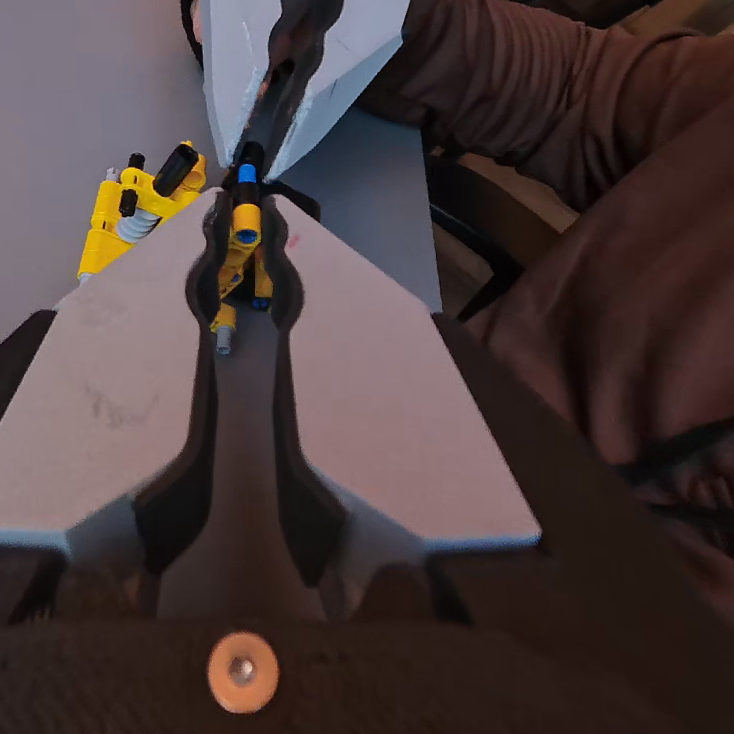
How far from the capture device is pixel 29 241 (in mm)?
160

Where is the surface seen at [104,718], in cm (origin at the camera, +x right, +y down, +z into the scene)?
(-2.1, 2.7, 5.0)

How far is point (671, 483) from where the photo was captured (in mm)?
296

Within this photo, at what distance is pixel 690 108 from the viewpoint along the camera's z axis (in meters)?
0.35

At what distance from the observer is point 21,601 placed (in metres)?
0.06

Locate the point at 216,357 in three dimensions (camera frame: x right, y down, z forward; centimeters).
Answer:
(-5.2, -0.5, 19.5)

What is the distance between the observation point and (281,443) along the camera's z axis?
7.8cm

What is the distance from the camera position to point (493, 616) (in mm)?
67

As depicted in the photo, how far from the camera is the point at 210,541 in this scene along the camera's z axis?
6.63 inches

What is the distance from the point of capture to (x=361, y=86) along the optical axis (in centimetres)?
16.4

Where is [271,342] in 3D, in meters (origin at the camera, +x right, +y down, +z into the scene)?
(-0.037, -0.011, 0.215)

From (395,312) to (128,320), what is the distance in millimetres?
42

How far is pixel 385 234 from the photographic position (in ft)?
0.99
